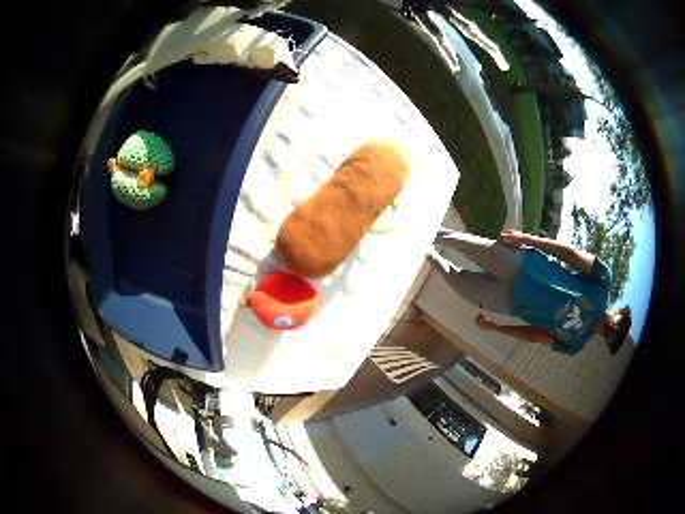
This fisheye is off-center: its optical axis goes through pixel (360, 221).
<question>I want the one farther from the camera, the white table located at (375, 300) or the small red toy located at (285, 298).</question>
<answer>the white table</answer>
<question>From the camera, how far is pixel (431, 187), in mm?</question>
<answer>~329 millimeters</answer>
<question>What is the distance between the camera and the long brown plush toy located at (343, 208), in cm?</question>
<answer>~16.2 centimeters</answer>
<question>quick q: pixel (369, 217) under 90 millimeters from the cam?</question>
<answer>no</answer>
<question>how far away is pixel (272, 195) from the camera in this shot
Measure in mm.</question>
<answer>~189 millimeters</answer>
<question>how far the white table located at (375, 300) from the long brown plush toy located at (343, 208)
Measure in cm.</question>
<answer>~24.3 centimeters</answer>
